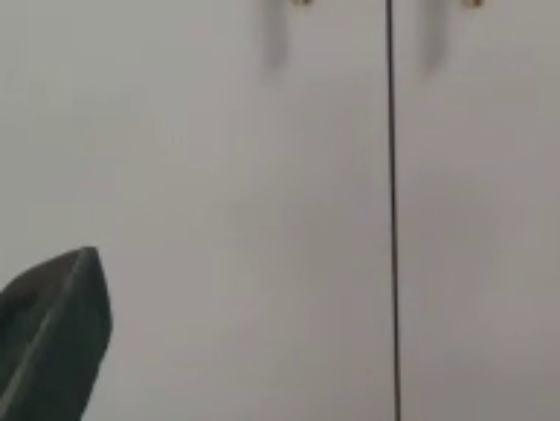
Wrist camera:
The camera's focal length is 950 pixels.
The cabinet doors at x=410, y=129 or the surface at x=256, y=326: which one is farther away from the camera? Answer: surface at x=256, y=326
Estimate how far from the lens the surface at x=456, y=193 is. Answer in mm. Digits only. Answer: 560
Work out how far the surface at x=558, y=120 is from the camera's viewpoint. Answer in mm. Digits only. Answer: 523
